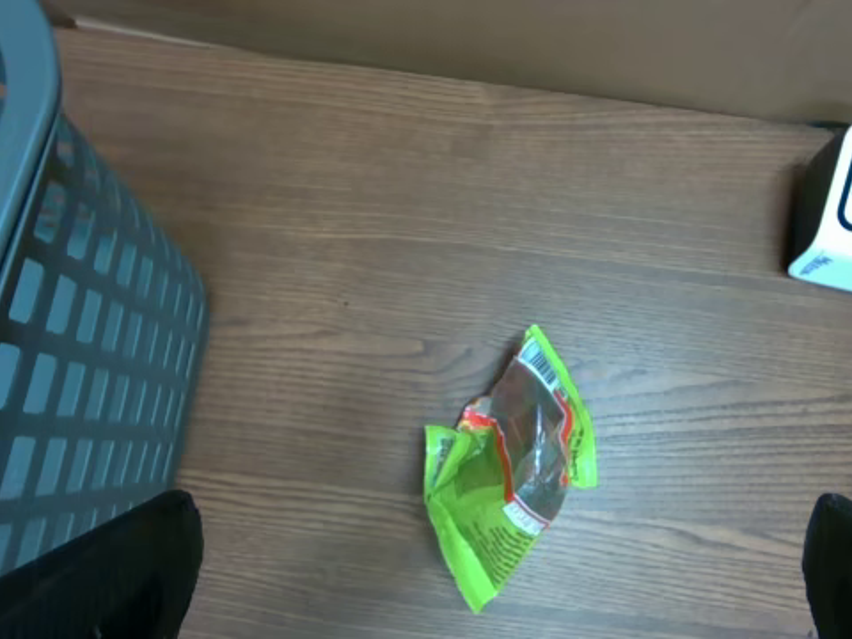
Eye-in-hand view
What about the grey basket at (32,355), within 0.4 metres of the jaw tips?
Yes.
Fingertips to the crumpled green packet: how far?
0.316 metres.
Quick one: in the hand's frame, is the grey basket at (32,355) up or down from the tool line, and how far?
Down by 0.054 metres.
